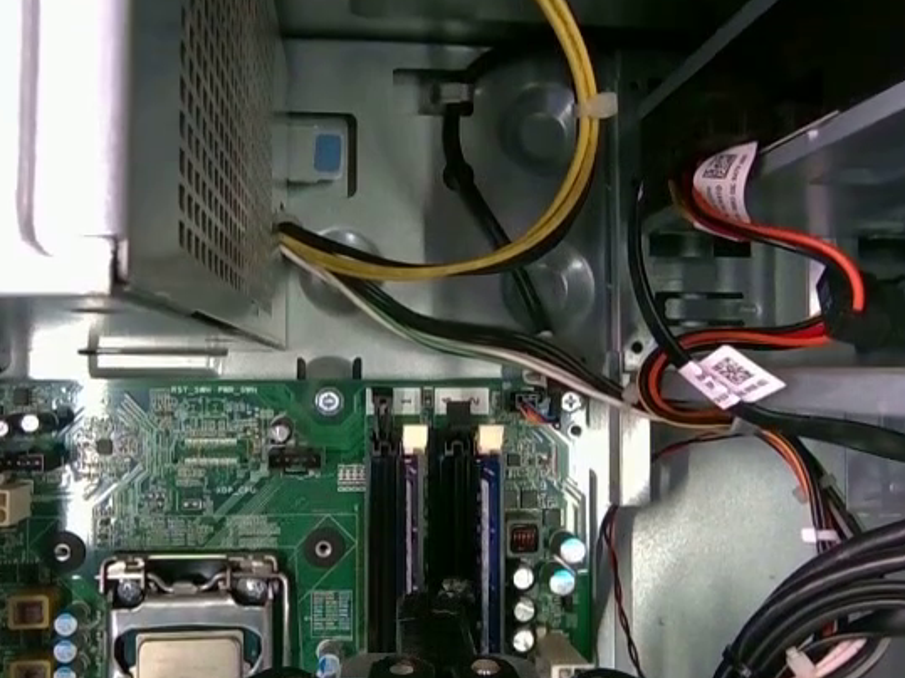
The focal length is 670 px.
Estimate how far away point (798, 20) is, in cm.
13.6
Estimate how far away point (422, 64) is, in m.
0.214
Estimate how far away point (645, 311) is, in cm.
14.7
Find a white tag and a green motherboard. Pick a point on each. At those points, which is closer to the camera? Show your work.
White tag: at (719, 182), depth ≈ 14.9 cm
Green motherboard: at (47, 526), depth ≈ 19.2 cm
Compare the depths: 14.9 < 19.2
Closer to the camera: white tag
